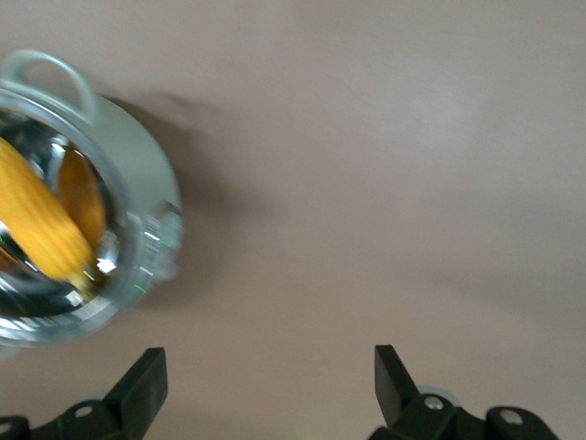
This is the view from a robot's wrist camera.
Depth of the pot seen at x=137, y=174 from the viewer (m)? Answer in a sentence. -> Seen from the camera, the pot seen at x=137, y=174 lies at a depth of 0.326 meters.
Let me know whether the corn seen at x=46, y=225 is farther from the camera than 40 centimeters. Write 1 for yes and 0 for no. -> 0
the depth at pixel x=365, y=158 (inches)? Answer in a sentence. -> The z-distance from the camera to pixel x=365, y=158 is 16.8 inches.
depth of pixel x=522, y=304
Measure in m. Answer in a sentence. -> Pixel x=522, y=304 has a depth from the camera of 0.495 meters.
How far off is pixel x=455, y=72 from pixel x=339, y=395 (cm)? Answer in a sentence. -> Pixel x=339, y=395 and pixel x=455, y=72 are 47.3 centimeters apart.
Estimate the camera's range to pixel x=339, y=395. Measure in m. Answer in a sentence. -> The estimated depth of pixel x=339, y=395 from the camera is 0.543 meters.
